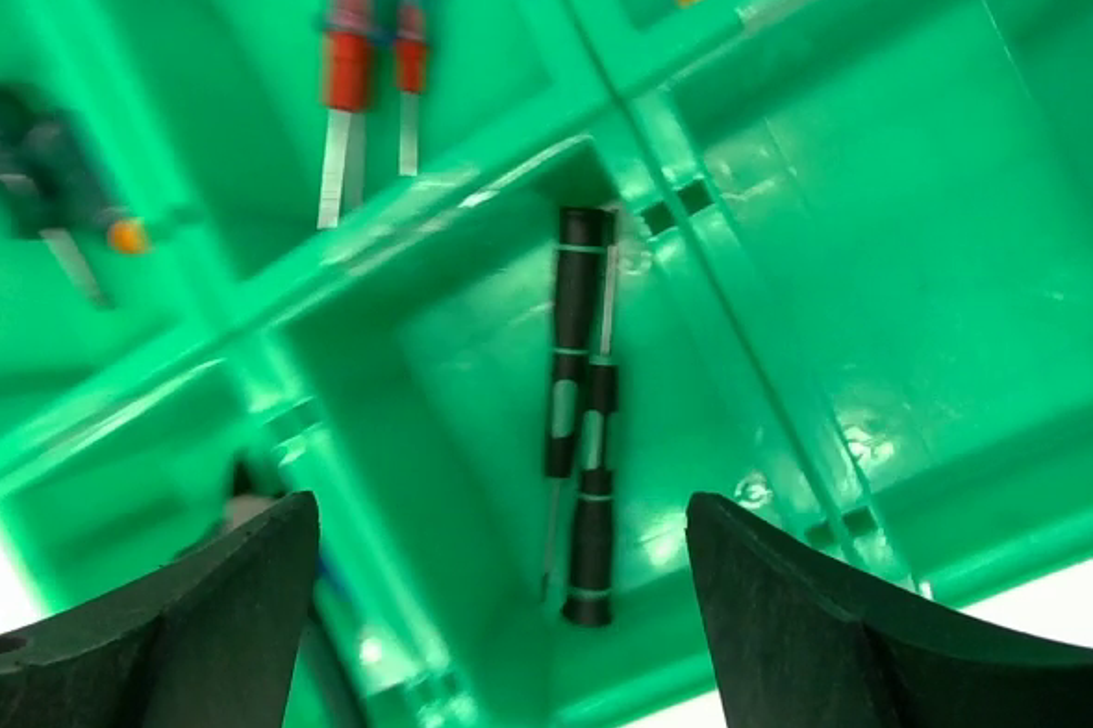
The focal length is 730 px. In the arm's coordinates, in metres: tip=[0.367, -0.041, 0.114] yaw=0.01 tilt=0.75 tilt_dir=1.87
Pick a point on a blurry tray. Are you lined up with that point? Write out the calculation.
Blurry tray: at (834, 284)
Going straight down, the gripper lands at: (583, 426)
Gap right in the picture ≈ 0.082 m
Gap up in the picture ≈ 0.049 m
Picture right, in the arm's axes = (cos(yaw), sin(yaw)) = (cos(0.01), sin(0.01)) = (1.000, 0.010)
Picture up, in the arm's axes = (-sin(yaw), cos(yaw)) = (-0.010, 1.000)
Move = gap right × picture right + gap up × picture up = 0.082 × (1.000, 0.010) + 0.049 × (-0.010, 1.000) = (0.082, 0.050) m
New position = tip + move = (0.367, -0.041) + (0.082, 0.050) = (0.449, 0.009) m
Distance to move = √(0.082² + 0.050²) = 0.096 m
Lined up (within 0.02 m)? 0.096 ≥ 0.02, so no
